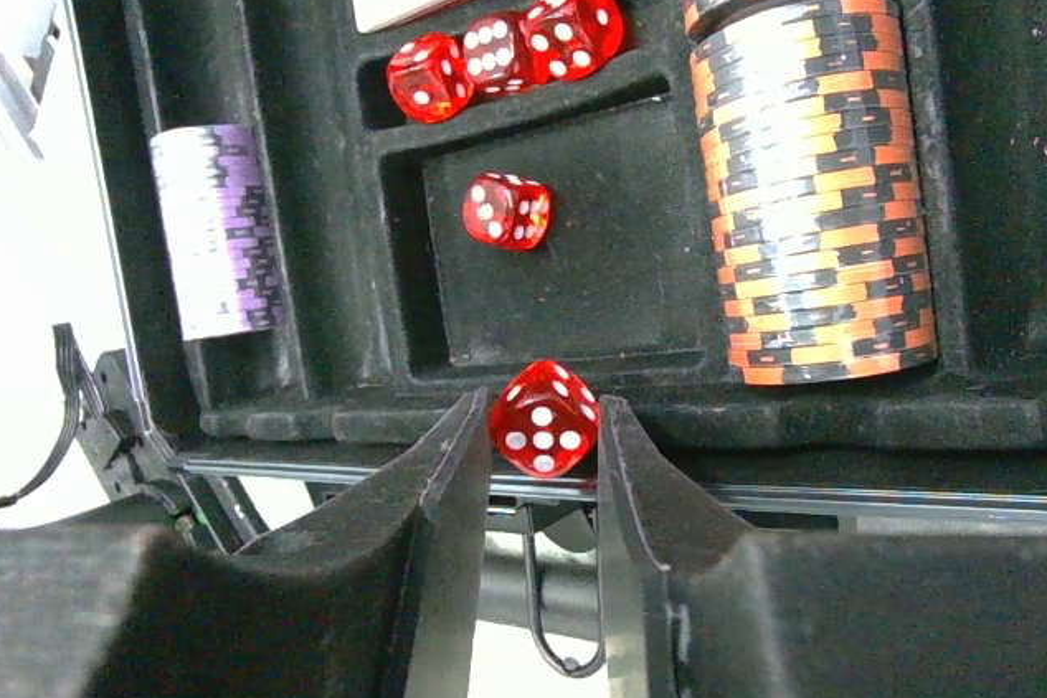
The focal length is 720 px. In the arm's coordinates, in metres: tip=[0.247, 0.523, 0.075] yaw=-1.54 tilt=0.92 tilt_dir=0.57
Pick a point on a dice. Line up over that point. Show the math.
Dice: pixel (542, 424)
Spot straight below the gripper: (545, 408)
Offset right in the image ≈ 0.004 m
Offset up in the image ≈ -0.001 m
Image right, in the arm's axes = (cos(yaw), sin(yaw)) = (cos(-1.54), sin(-1.54)) = (0.031, -1.000)
Image up, in the arm's axes = (-sin(yaw), cos(yaw)) = (1.000, 0.031)
Move = offset right × image right + offset up × image up = 0.004 × (0.031, -1.000) + (-0.001) × (1.000, 0.031) = (-0.001, -0.004) m
Goal = tip + move = (0.247, 0.523) + (-0.001, -0.004) = (0.246, 0.519) m
Distance to move = √((-0.001)² + (-0.004)²) = 0.004 m
Already lined up (within 0.02 m)? 0.004 < 0.02, so yes
